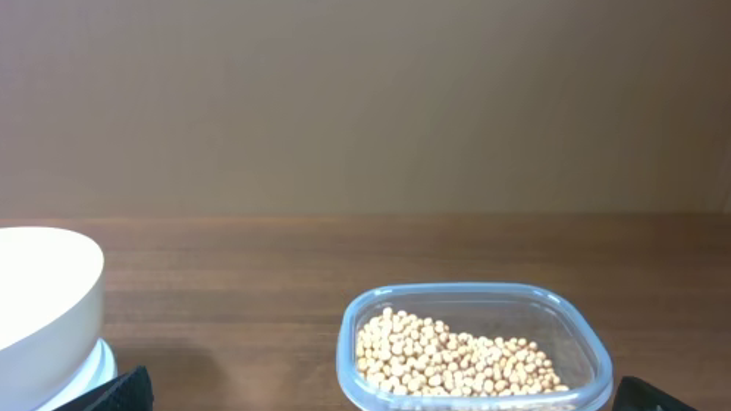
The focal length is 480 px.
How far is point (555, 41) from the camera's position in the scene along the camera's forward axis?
0.56 metres

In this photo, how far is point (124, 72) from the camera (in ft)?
1.85

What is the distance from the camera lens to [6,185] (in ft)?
2.02

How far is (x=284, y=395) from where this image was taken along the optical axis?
0.34 m

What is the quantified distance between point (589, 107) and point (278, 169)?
1.313 feet

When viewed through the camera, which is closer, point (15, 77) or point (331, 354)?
point (331, 354)

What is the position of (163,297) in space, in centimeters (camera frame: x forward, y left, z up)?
(45.9, 19.3, -8.8)

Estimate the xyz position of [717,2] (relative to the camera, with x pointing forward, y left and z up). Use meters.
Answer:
(0.545, -0.412, 0.238)

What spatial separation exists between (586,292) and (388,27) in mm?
360

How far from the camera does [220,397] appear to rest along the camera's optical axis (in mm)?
340

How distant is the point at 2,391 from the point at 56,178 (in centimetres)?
43.5

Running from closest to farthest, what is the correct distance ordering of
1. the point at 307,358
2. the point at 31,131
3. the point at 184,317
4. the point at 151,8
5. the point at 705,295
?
the point at 307,358
the point at 184,317
the point at 705,295
the point at 151,8
the point at 31,131

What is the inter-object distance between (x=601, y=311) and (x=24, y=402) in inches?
17.42

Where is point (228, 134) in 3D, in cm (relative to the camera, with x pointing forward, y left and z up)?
(59.6, 16.8, 8.7)

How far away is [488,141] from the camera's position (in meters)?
0.60

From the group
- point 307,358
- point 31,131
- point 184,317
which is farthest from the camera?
point 31,131

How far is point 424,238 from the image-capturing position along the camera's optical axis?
1.885 ft

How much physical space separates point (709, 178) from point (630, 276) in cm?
26.2

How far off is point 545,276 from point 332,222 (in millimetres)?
267

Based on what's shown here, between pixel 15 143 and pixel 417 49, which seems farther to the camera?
pixel 15 143

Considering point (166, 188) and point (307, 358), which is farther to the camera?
point (166, 188)

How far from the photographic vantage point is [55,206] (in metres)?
0.63

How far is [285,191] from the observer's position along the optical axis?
62.6cm
